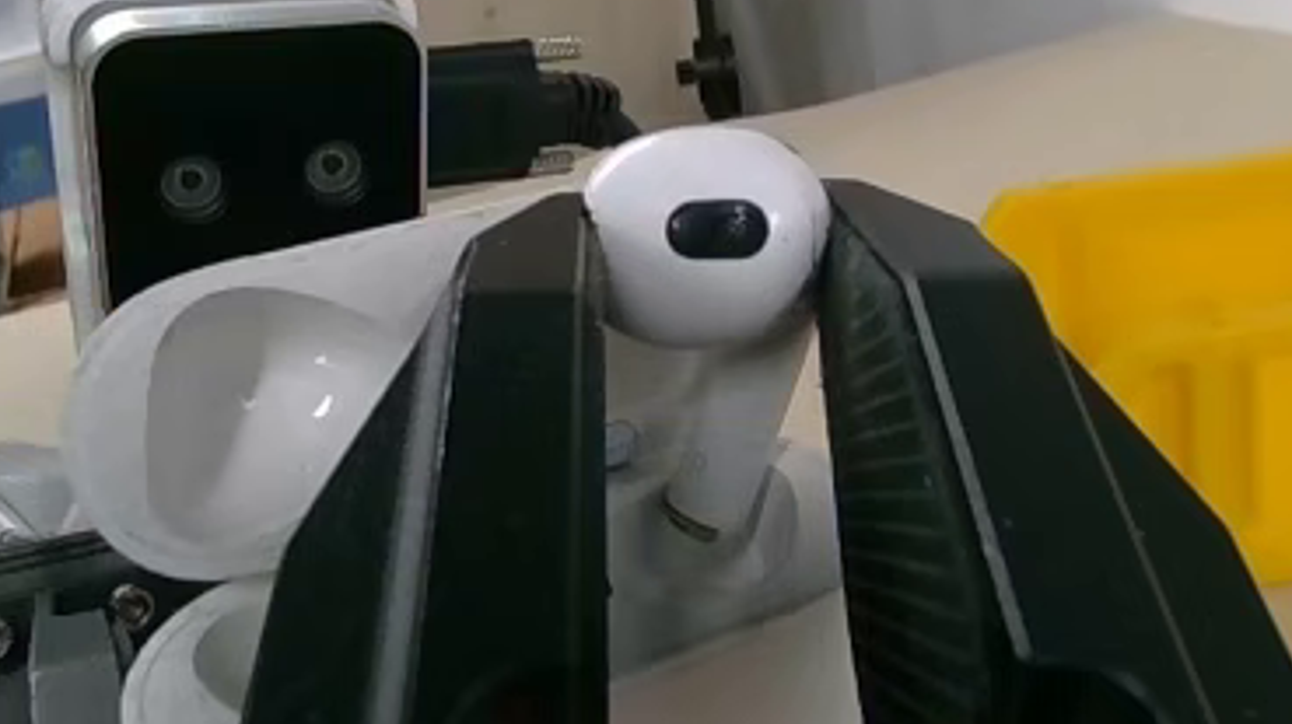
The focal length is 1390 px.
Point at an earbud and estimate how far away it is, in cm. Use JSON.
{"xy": [705, 250], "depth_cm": 9.3}
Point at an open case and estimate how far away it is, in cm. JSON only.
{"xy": [250, 414], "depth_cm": 11.4}
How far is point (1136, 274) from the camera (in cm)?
44.4
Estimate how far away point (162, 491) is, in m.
0.10
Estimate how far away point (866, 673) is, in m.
0.07
